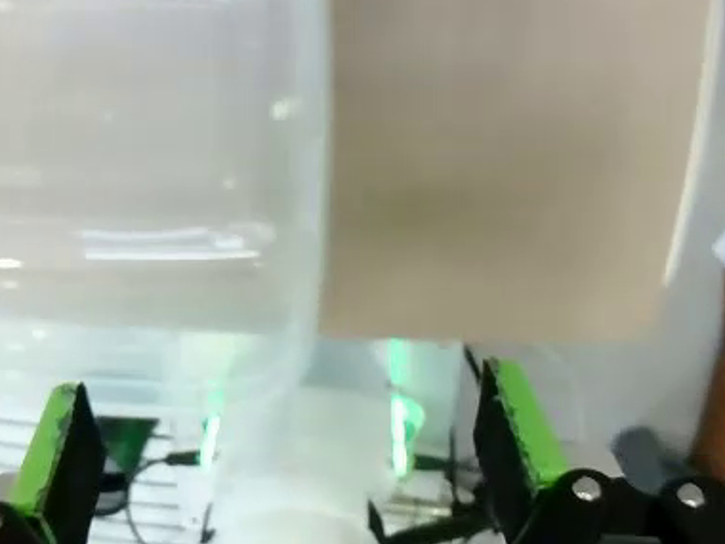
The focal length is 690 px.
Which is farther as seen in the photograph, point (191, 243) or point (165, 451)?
point (165, 451)

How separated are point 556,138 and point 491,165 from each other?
0.118 ft

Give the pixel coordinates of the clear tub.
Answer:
(21, 117)

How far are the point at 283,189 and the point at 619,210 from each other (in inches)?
6.99

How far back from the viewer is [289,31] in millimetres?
306

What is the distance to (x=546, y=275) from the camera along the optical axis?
36.8 centimetres

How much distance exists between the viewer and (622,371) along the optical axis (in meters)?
1.531

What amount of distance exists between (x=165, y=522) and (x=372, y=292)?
0.409 m

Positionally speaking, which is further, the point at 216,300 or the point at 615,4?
the point at 216,300

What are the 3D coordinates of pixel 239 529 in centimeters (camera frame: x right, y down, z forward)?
(-6.9, 15.3, 38.7)

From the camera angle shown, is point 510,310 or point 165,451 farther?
point 165,451

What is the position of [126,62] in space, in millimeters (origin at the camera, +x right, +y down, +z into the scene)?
(-112, -101, 308)

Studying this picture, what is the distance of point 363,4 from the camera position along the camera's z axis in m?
0.302

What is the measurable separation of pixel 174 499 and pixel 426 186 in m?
0.432

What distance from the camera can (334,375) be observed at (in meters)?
0.513

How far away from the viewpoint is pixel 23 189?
0.334 metres

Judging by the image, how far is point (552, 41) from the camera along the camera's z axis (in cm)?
31.2

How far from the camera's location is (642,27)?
0.310 metres
